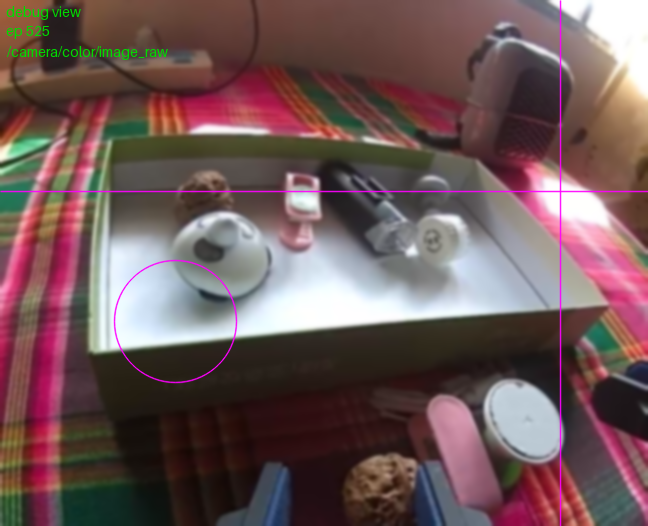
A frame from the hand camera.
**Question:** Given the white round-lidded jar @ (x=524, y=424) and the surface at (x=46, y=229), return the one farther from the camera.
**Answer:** the surface at (x=46, y=229)

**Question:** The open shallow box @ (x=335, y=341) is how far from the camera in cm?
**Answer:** 13.8 cm

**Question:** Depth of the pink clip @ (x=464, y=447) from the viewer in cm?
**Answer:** 12.6 cm

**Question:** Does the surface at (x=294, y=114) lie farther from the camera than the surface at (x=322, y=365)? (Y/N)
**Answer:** Y

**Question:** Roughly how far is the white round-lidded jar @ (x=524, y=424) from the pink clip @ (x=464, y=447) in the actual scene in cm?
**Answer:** 2.4 cm

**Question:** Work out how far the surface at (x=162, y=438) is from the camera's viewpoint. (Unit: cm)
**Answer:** 12.9 cm

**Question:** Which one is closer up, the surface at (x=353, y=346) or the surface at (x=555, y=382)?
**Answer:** the surface at (x=353, y=346)

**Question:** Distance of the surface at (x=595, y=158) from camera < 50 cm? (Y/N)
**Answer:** N

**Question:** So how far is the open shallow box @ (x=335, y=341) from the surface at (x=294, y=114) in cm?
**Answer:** 29.4 cm

